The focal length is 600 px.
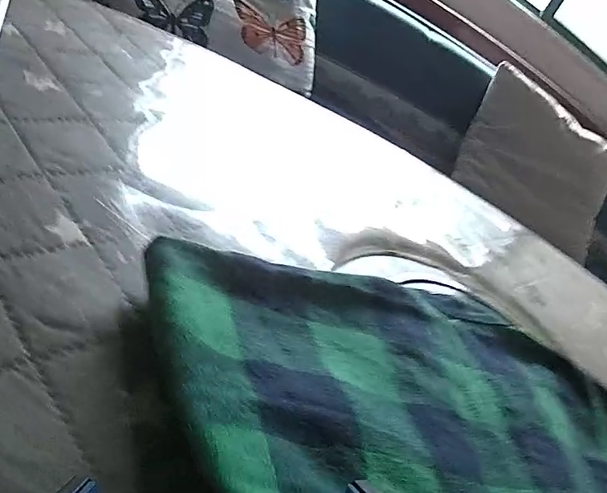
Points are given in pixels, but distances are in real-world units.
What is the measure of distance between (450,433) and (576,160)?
1.900 metres

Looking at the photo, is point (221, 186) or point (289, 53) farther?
point (289, 53)

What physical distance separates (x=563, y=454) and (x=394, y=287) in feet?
0.463

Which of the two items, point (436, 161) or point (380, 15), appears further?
point (436, 161)

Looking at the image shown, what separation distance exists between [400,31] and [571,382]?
164.9cm

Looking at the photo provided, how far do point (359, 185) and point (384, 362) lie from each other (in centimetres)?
24.1

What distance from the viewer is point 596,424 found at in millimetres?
381

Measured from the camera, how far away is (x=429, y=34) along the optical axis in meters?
1.854

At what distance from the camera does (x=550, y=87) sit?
2.432 meters

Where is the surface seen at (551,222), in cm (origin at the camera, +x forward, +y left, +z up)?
(194.9, -85.5, 10.8)

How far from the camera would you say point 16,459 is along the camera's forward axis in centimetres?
16.8

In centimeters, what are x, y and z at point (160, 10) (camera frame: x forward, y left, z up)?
(140.1, 33.6, 60.7)

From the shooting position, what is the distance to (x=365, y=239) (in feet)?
1.395

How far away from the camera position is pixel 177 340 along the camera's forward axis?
21.4cm

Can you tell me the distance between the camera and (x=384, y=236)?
0.448m

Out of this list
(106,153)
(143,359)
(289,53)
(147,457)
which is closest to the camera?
(147,457)

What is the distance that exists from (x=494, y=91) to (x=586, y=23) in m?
1.223

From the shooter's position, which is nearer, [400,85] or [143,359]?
[143,359]

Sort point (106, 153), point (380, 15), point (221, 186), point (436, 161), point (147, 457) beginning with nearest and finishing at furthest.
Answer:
1. point (147, 457)
2. point (106, 153)
3. point (221, 186)
4. point (380, 15)
5. point (436, 161)

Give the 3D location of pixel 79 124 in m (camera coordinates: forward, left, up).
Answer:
(0.350, 0.136, 0.080)

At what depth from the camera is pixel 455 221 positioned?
56.2cm

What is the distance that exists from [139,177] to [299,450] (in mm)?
200

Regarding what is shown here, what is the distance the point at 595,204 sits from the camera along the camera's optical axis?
6.452 ft
